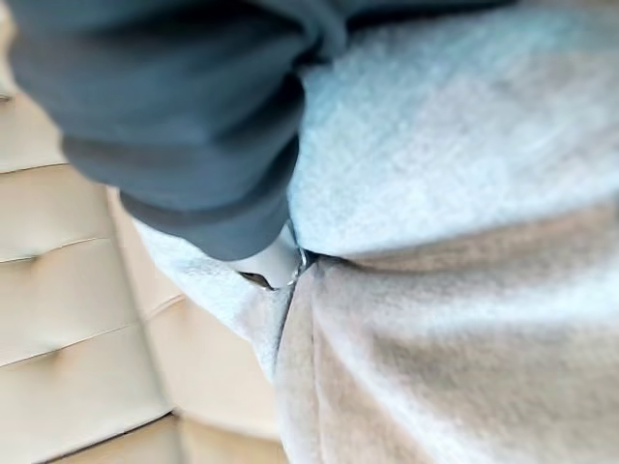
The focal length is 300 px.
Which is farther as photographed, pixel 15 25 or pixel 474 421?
pixel 474 421

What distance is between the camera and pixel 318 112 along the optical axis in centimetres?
7.1

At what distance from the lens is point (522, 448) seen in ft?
0.211

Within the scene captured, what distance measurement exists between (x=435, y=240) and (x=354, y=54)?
4.5cm

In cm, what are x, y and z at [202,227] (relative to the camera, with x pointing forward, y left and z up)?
(7.7, 2.3, 0.5)

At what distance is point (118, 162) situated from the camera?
62 mm

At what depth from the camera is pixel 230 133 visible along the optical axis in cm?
5.7

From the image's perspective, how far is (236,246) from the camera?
83 mm

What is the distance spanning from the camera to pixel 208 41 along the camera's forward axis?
0.044 meters

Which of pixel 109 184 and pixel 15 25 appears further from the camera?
pixel 109 184

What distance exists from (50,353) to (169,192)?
2.566 feet

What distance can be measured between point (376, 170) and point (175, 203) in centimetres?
4.9

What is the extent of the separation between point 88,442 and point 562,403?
0.828 meters

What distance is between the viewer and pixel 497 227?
0.067 meters

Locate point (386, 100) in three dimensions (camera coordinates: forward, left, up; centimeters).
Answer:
(6.4, -1.9, 3.1)

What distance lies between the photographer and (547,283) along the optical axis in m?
0.063

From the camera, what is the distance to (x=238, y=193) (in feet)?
0.229

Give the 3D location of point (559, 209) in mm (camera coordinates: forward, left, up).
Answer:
(60, -52, 8)

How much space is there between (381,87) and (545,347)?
0.065 meters

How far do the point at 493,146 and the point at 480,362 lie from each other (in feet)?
0.160

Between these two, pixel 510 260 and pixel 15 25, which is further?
pixel 510 260
